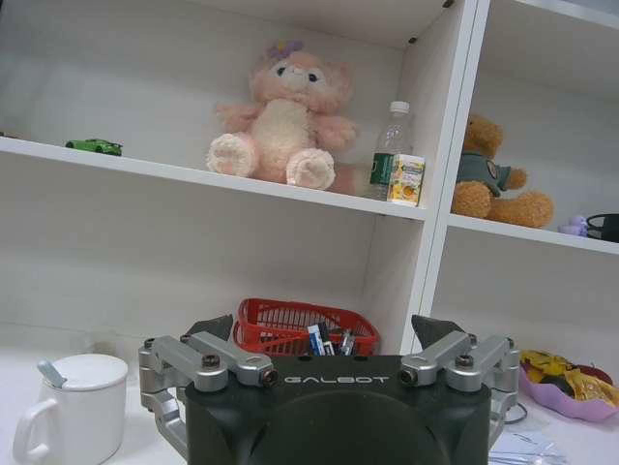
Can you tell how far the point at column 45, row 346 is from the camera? 67.4 centimetres or so.
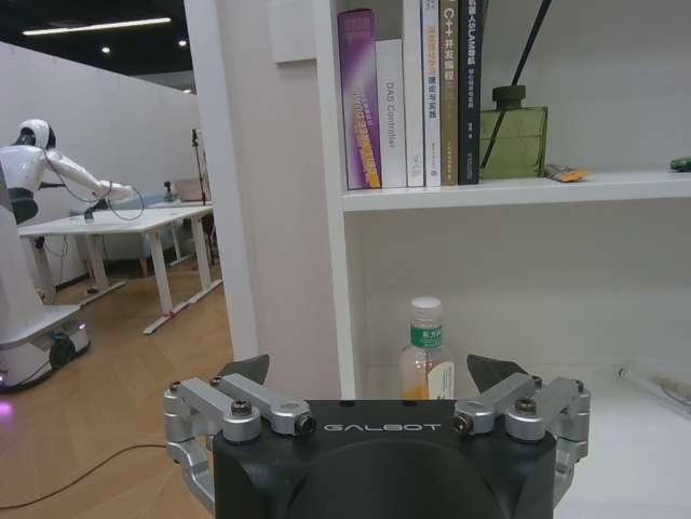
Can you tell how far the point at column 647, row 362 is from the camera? 74.2 centimetres or so.
